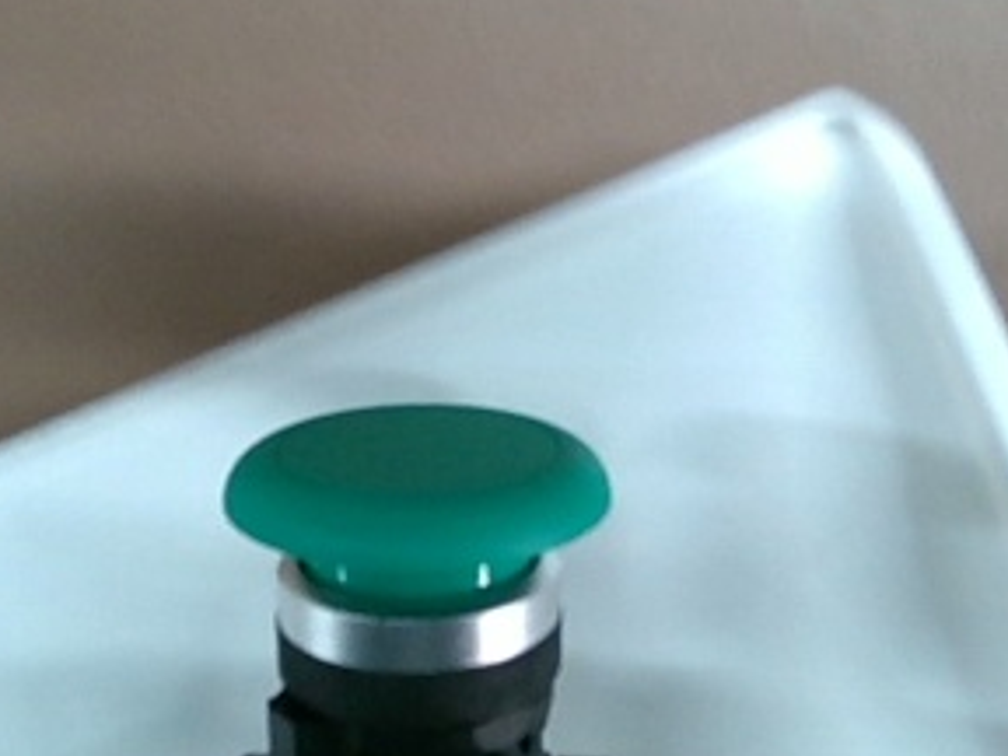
Grasp planning: width of the green cap? Tell me briefly. roughly 3.9 centimetres
how far away is the green cap from the camera in this shot
Tell me briefly. Maybe 13.2 centimetres.
